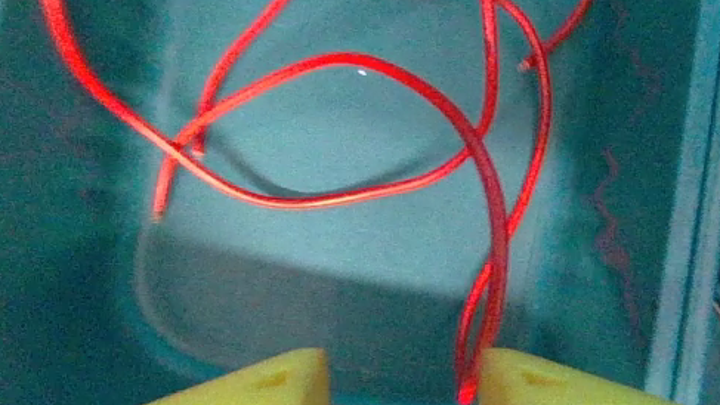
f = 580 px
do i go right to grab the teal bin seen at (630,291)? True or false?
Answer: true
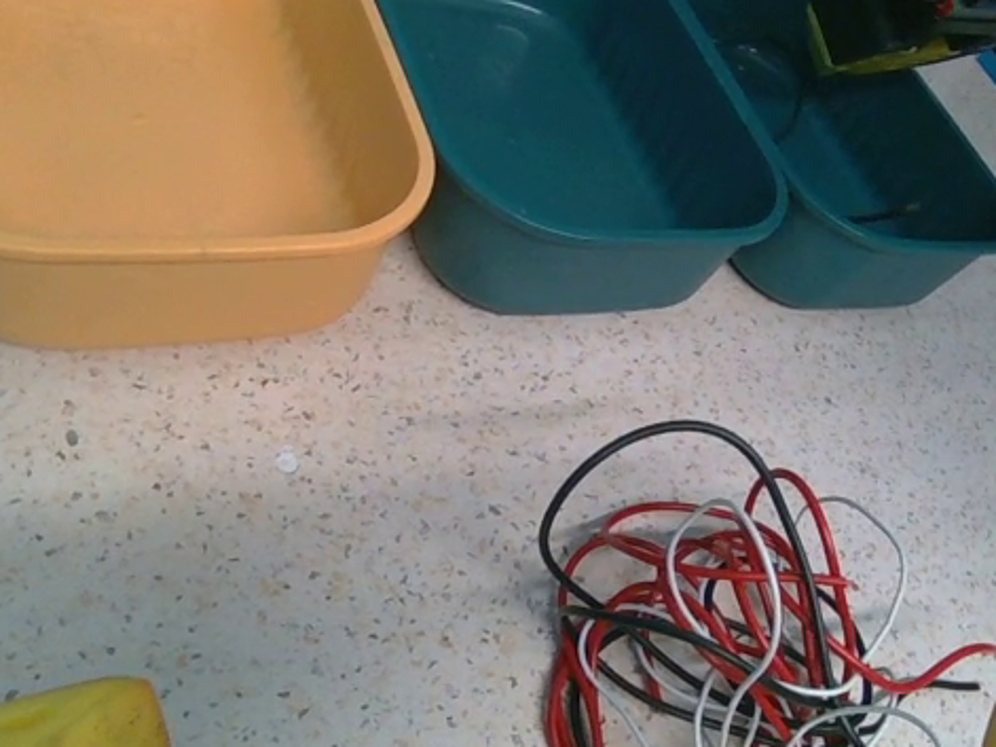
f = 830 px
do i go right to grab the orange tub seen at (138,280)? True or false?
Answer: false
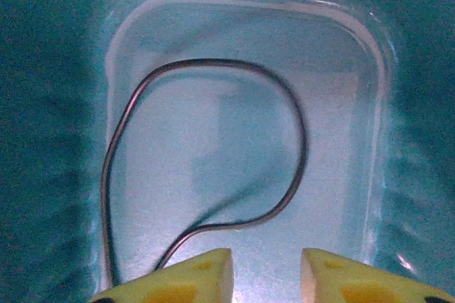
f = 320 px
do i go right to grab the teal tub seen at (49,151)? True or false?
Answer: false
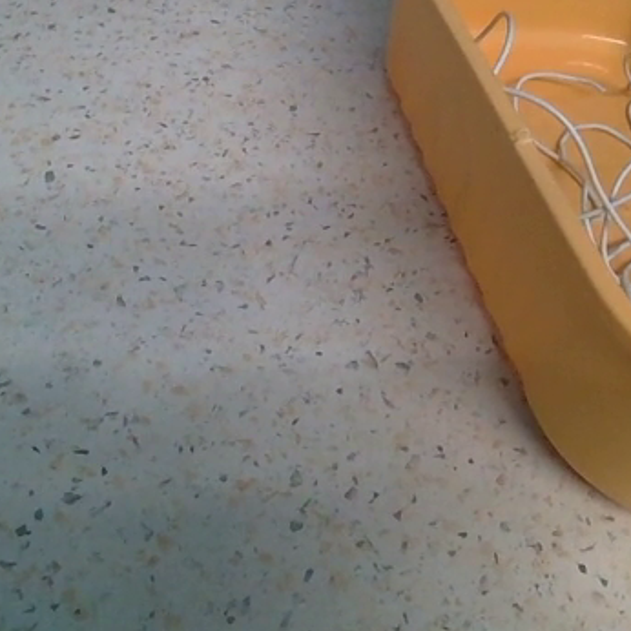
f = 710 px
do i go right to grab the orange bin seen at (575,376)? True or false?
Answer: true
